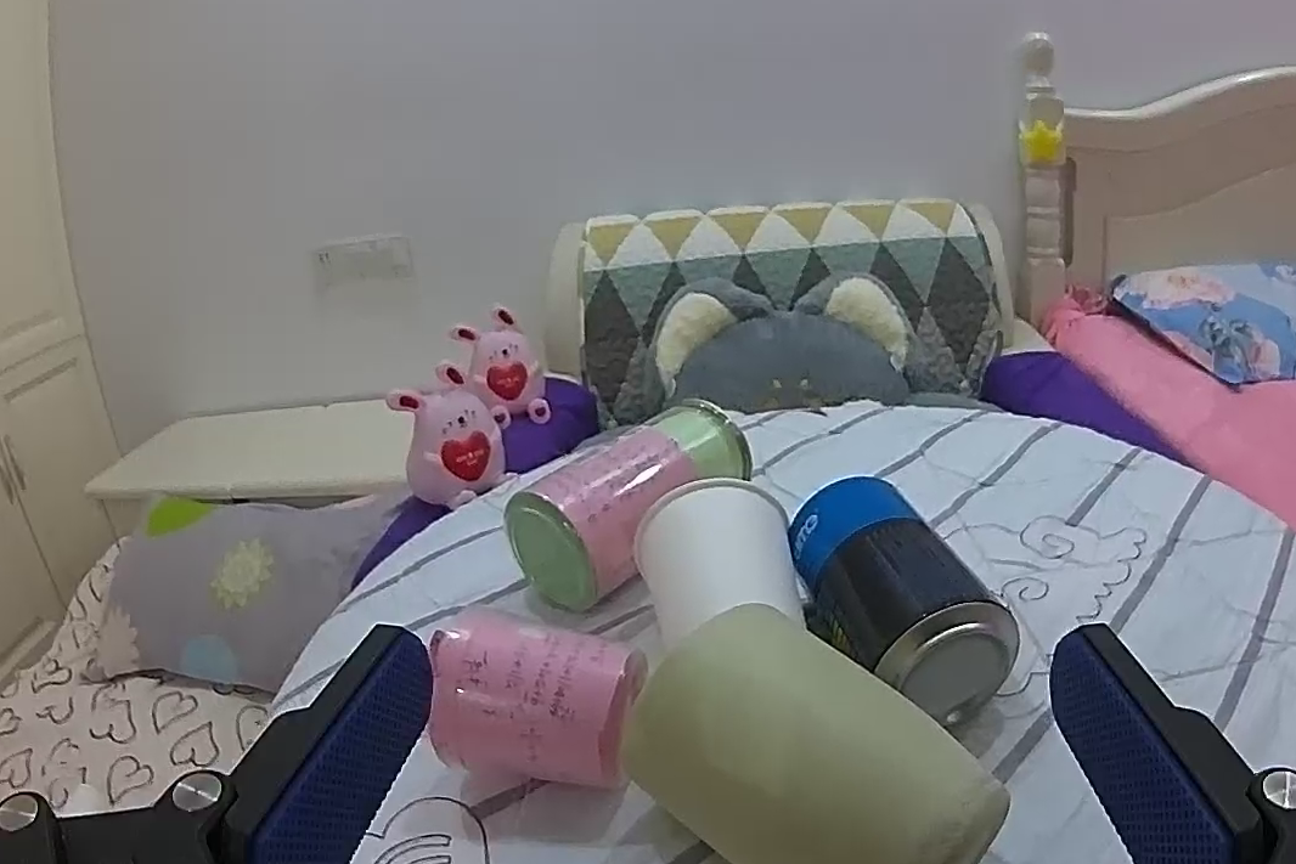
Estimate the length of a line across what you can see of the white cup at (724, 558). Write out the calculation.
Real span ≈ 6.6 cm
Opposite edges: (639, 572), (790, 548)
Apparent span = √((790 - 639)² + (572 - 548)²) = 153 px
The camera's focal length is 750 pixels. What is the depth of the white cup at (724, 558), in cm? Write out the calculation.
Depth = focal length × real span / apparent span = 750 × 6.6 / 153 = 32.4 cm
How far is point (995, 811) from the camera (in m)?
0.18
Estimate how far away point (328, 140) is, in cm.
122.9
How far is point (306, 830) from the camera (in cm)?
6.7
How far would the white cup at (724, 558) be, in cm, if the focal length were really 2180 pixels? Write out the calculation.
Depth = focal length × real span / apparent span = 2180 × 6.6 / 153 = 94.0 cm
